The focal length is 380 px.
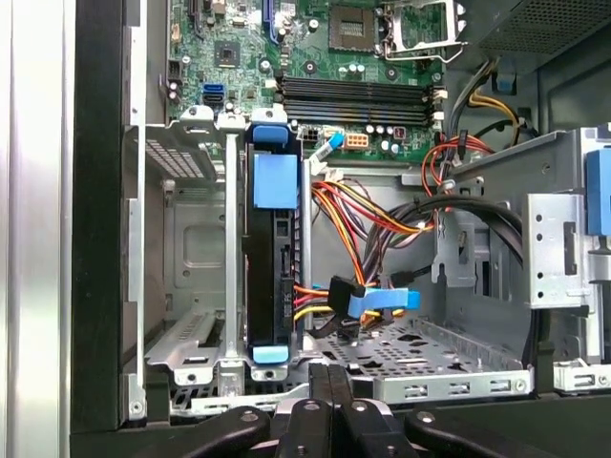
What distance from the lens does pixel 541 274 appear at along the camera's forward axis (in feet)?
0.642

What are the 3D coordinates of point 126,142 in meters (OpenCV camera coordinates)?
(-0.076, -0.039, 0.160)

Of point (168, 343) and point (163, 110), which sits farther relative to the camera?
point (163, 110)

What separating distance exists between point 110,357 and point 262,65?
260mm

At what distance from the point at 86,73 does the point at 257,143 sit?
0.077 m

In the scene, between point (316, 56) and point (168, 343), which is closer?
point (168, 343)

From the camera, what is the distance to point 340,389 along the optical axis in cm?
12.8

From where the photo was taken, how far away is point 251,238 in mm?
183

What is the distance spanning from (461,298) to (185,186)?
25.6cm

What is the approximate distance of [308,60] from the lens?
32.9cm

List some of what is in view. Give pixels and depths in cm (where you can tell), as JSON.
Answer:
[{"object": "blue ribbon cable", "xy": [381, 300]}, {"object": "disk", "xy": [270, 257], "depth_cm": 18.5}, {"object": "drive cage", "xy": [192, 239], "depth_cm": 32.5}]

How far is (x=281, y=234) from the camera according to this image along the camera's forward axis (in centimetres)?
18.7

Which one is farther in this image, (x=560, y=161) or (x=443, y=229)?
(x=443, y=229)

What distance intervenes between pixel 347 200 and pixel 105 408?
0.198 metres

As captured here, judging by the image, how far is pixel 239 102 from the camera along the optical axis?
0.320 m

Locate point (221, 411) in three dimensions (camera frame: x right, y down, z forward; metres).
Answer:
(-0.037, 0.078, 0.165)

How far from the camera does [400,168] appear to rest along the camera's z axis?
34.9 cm

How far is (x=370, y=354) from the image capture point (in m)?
0.254
